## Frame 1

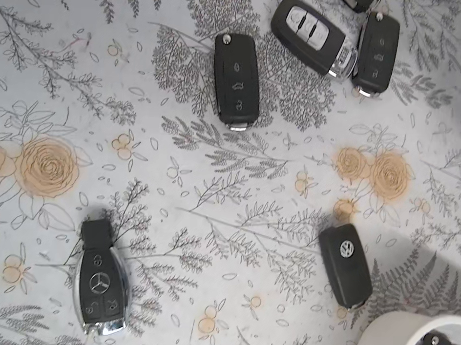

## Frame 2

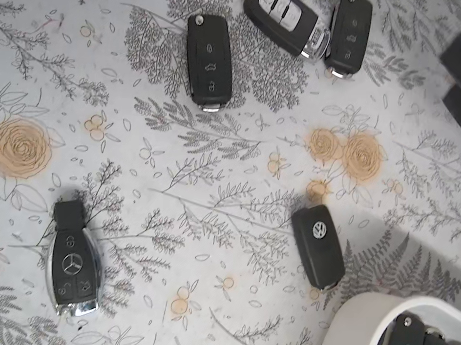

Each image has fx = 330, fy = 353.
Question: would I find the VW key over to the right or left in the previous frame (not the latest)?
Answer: Right

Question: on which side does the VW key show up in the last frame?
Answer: Right

